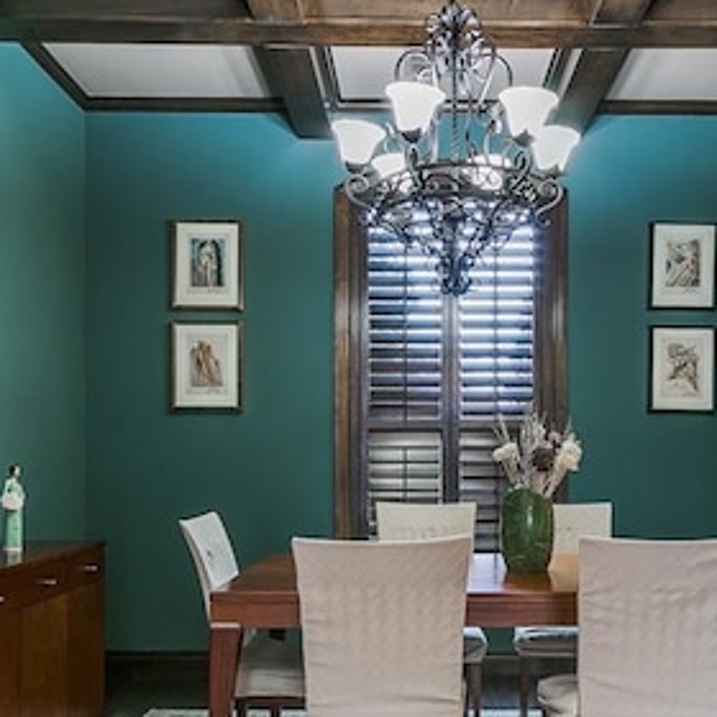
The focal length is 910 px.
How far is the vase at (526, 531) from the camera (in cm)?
313.9
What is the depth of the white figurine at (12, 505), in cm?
355.3
